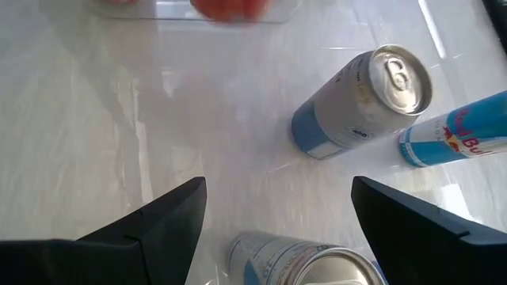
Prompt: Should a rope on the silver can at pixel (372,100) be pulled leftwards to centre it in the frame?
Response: yes

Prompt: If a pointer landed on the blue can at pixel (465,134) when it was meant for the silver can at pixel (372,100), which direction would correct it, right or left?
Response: left

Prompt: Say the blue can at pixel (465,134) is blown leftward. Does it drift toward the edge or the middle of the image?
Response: the middle

